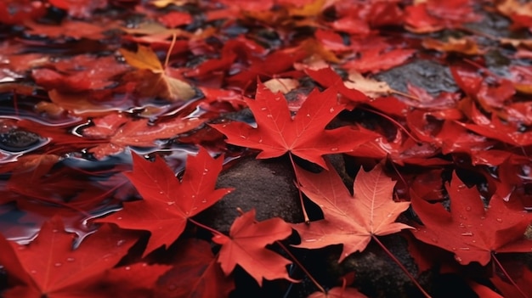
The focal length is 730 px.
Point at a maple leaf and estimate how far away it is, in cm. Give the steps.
Position in the image: (296, 129)
Endpoints: (212, 126), (369, 137)
Size in pixels = sqrt((369 - 212)**2 + (137 - 126)**2) = 157 px
Real size ~ 10.3 cm
Depth = focal length * real size / size in pixels = 730 * 10.3 / 157 = 47.9 cm
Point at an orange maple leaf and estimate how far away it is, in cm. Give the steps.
Position in the image: (156, 76)
Endpoints: (121, 48), (188, 99)
Size in pixels = sqrt((188 - 121)**2 + (99 - 48)**2) = 84 px
Real size ~ 7.1 cm
Depth = focal length * real size / size in pixels = 730 * 7.1 / 84 = 61.7 cm
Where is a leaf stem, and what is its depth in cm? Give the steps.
Position in the image: (299, 191)
Endpoints: (289, 152), (308, 223)
Size in pixels = sqrt((308 - 289)**2 + (223 - 152)**2) = 73 px
Real size ~ 4.5 cm
Depth = focal length * real size / size in pixels = 730 * 4.5 / 73 = 45.0 cm
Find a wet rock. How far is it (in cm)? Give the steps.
Position in the image: (256, 193)
Endpoints: (200, 215), (293, 182)
Size in pixels = sqrt((293 - 200)**2 + (215 - 182)**2) = 99 px
Real size ~ 6.3 cm
Depth = focal length * real size / size in pixels = 730 * 6.3 / 99 = 46.5 cm
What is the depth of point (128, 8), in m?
0.83
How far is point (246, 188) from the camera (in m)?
0.46
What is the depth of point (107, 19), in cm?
78.5
